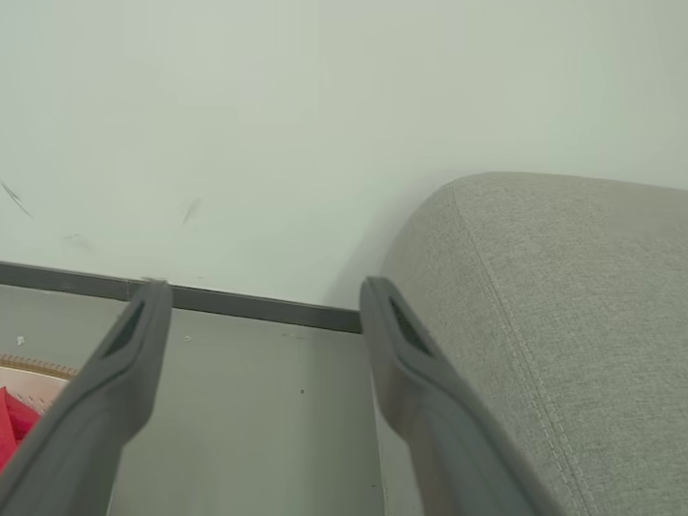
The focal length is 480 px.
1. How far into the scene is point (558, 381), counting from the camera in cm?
29.5 cm
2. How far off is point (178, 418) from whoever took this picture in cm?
57.5 cm
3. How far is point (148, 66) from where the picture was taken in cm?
49.4 cm
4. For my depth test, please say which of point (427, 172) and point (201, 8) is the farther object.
Point (427, 172)
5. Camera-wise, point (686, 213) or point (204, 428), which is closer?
Point (686, 213)
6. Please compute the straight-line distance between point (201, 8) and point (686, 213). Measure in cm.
46.4 cm
